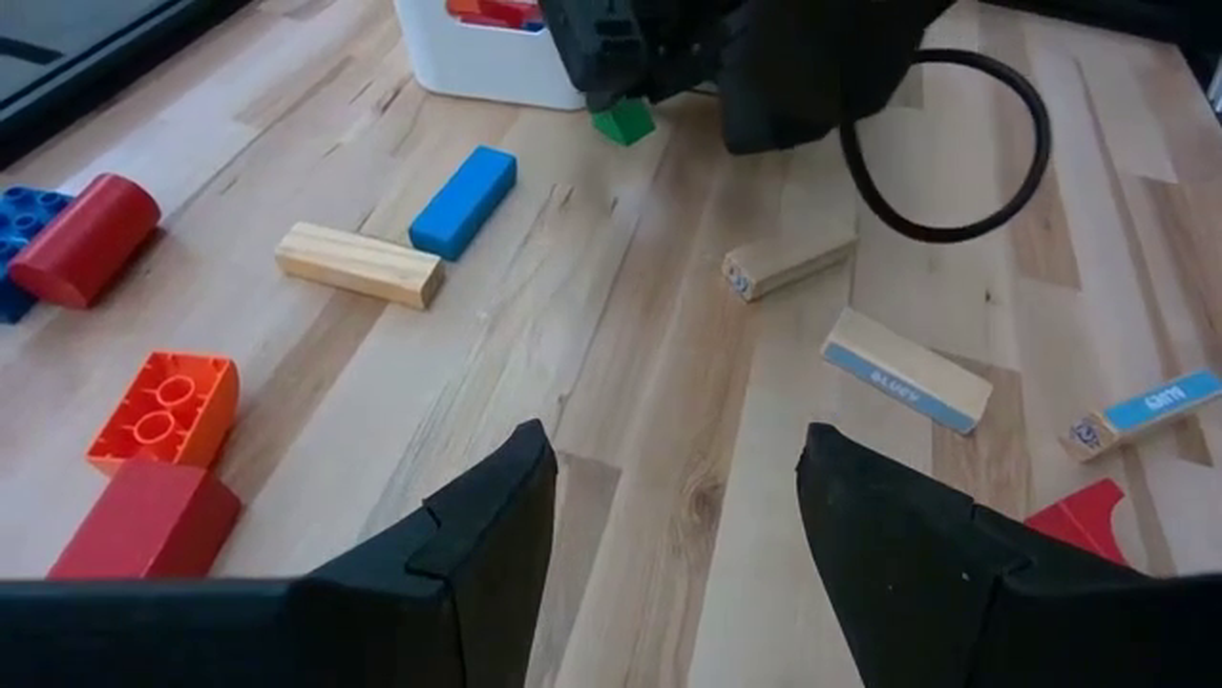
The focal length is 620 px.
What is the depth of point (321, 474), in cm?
24.6
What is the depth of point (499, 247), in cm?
32.8
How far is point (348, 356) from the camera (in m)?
0.28
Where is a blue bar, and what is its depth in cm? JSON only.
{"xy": [464, 201], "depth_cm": 32.3}
